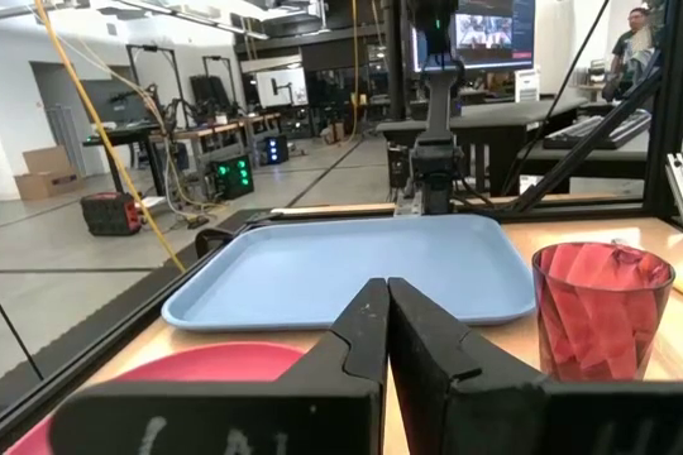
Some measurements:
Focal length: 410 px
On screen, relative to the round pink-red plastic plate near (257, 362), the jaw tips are higher.
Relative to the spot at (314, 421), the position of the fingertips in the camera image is higher.
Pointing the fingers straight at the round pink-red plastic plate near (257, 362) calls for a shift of 9.9 centimeters to the left and 18.8 centimeters down.
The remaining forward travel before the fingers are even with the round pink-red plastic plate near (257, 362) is 21.7 centimeters.
